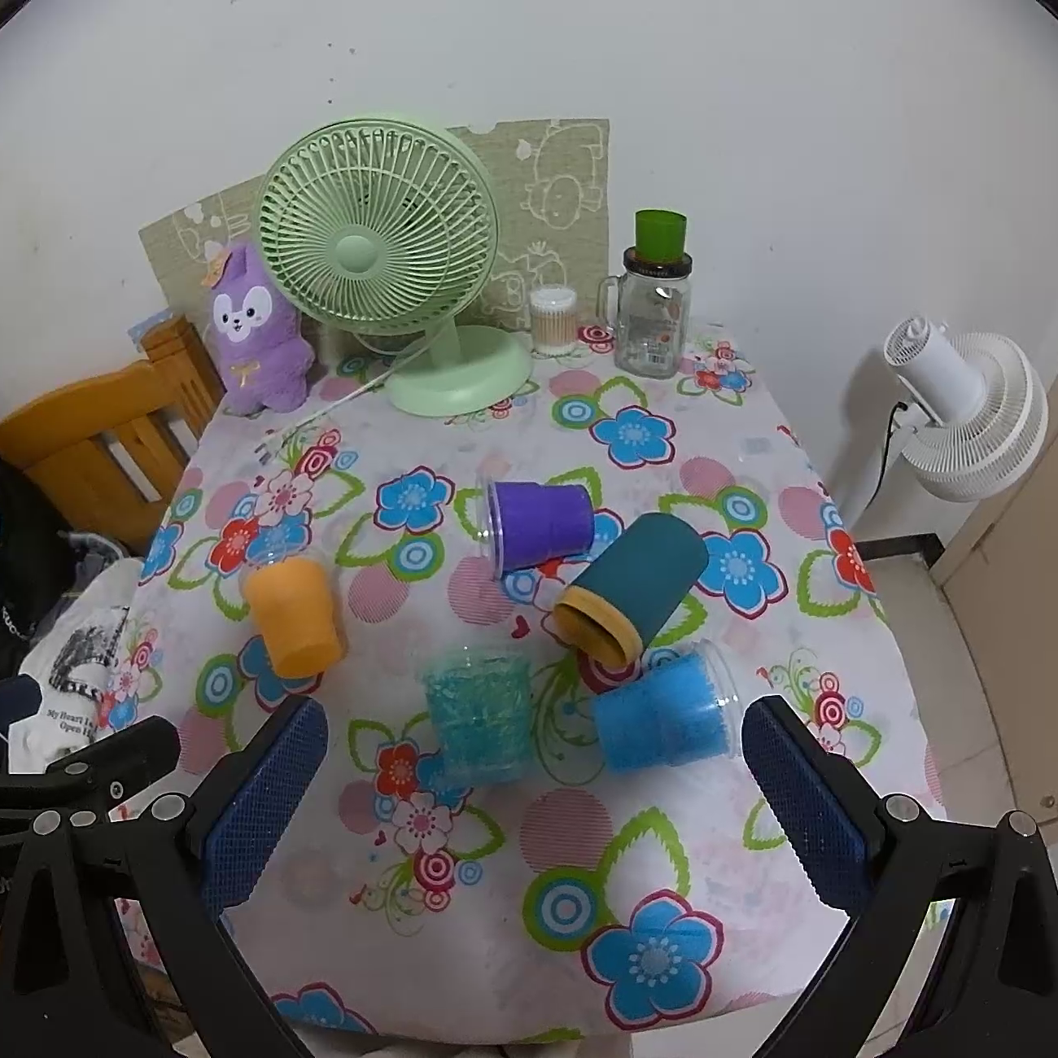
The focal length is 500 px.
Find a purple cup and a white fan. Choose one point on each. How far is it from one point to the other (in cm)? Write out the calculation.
Purple cup: at (530, 523), depth ≈ 35.1 cm
White fan: at (946, 449), depth ≈ 53.3 cm
Gap across the image ≈ 61.7 cm
Depth gap = 53.3 - 35.1 = 18.2 cm
Distance = √(gap across the image² + depth gap²) = √(61.7² + 18.2²) = 64.3 cm
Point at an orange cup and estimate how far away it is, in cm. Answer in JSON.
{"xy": [290, 601], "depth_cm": 32.9}
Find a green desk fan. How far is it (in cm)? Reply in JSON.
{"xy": [376, 215], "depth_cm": 30.0}
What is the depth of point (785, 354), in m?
0.668
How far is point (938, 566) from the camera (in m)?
1.115
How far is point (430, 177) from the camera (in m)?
0.286
